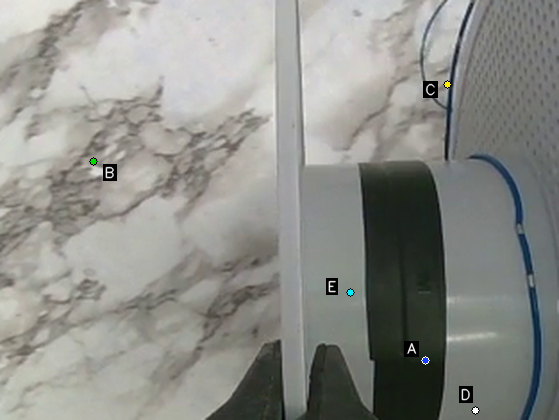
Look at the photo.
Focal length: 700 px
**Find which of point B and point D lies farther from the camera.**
point B

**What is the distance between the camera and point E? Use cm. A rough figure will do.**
16 centimeters

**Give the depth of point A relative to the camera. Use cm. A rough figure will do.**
16 centimeters

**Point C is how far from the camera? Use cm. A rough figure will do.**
41 centimeters

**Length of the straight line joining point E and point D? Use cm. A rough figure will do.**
5 centimeters

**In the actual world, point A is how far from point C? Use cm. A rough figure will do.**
28 centimeters

